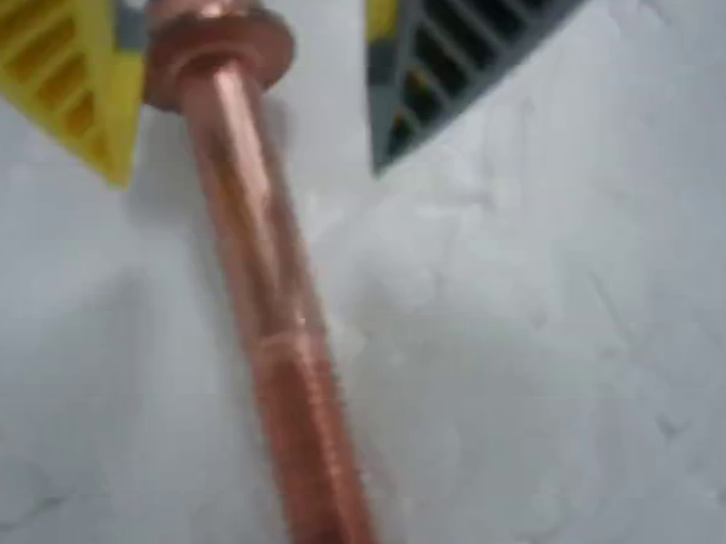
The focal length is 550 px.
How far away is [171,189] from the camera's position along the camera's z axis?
0.441ft

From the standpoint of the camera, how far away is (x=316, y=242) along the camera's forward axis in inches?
5.56

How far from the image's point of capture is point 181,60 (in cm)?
10.4

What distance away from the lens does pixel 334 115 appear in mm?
134

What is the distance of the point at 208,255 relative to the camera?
0.140 metres

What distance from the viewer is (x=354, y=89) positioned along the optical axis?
13.2 centimetres

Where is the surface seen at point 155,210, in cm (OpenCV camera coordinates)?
(-5.1, -1.5, 13.5)

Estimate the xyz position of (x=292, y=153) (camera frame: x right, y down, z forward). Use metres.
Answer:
(-0.017, -0.029, 0.135)

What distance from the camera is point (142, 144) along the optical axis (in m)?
0.130

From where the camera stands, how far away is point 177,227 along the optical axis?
0.450ft
